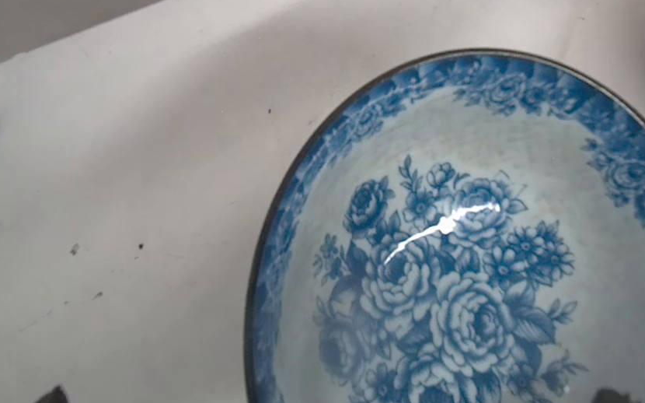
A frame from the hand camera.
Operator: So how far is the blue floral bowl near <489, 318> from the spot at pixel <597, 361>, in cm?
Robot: 3.1 centimeters.
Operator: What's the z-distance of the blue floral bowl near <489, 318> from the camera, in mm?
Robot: 166 millimeters.
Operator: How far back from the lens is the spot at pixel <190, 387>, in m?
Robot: 0.158 meters.
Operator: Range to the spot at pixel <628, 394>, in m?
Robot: 0.147 meters.
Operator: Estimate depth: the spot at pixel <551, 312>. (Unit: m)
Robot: 0.164 meters.
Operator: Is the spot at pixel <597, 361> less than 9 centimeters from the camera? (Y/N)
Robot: N.
